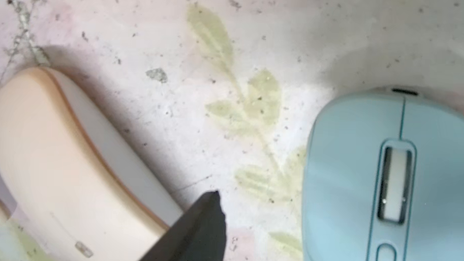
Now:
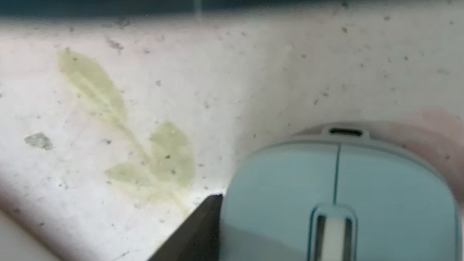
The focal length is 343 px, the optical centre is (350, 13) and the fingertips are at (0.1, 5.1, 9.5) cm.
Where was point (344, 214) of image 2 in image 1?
[406, 147]
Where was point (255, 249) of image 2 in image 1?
[335, 170]
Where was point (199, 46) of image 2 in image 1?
[302, 11]
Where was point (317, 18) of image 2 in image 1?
out of view
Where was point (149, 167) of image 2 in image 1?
[242, 105]
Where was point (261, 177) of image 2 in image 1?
[341, 116]
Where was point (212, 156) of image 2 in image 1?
[296, 102]
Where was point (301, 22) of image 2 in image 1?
[387, 0]
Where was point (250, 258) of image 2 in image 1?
[331, 176]
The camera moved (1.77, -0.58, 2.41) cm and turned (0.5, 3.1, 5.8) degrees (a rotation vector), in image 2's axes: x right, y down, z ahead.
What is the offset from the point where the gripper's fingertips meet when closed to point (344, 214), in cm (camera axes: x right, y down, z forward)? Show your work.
Match in image 1: (406, 147)
Lens distortion: small
Without the rotation = (406, 147) rotated by (-0.5, -3.1, -5.8) degrees = (401, 144)
Disparity in y = 144 - 214 = -70 px
Pixels from centre = 144 - 13 = 131 px
Depth = (focal length * move down - pixels from centre * move ahead) / disparity = (343 * (-0.58) - 131 * 2.41) / (-70) = (-198.94 - 315.71) / (-70) = -514.65 / (-70) = 7.4 cm
Right of the camera ~ -0.1 cm
Down from the camera ~ 4.0 cm
From the fingertips = (right, down, depth) - fingertips = (-0.1, 4.0, 7.4) - (0.1, 5.1, 9.5) = (-0.2, -1.1, -2.1) cm
Would closing now pinch that exact spot? no
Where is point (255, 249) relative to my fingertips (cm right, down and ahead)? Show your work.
Match in image 1: (335, 170)
Lens distortion: small
Without the rotation = (335, 170) rotated by (-0.5, -3.1, -5.8) degrees = (333, 176)
Disparity in x = 333 - 255 = 78 px
Pixels from centre = 333 - 350 = -17 px
Depth = (focal length * move right - pixels from centre * move ahead) / disparity = (343 * 1.77 - (-17) * 2.41) / 78 = (607.11 - (-40.97)) / 78 = 648.08 / 78 = 8.3 cm
Right of the camera ~ -2.3 cm
Down from the camera ~ 5.3 cm
From the fingertips = (right, down, depth) - fingertips = (-2.3, 5.3, 8.3) - (0.1, 5.1, 9.5) = (-2.4, 0.2, -1.2) cm
Would closing now pinch that exact spot? maybe
